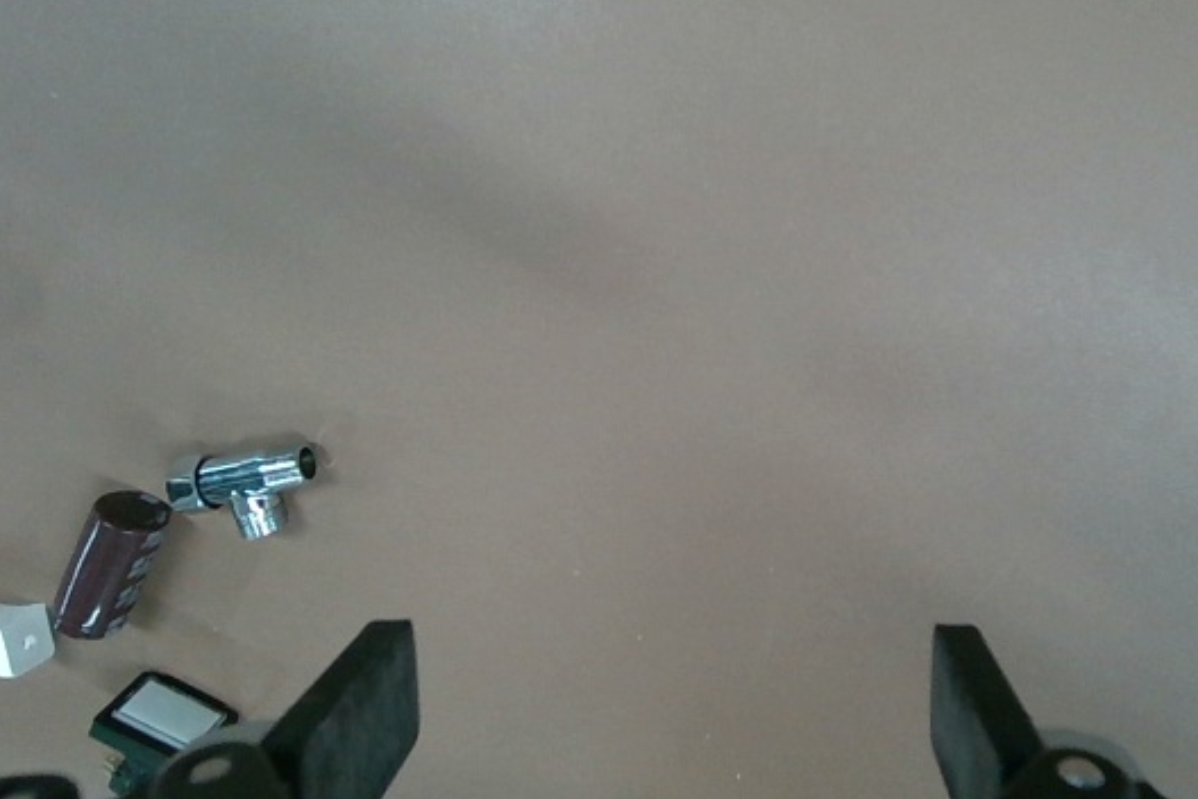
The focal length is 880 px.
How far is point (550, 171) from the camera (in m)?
0.363
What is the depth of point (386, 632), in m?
0.144
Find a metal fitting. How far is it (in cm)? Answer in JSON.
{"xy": [250, 480], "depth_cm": 37.4}
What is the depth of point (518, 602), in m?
0.403
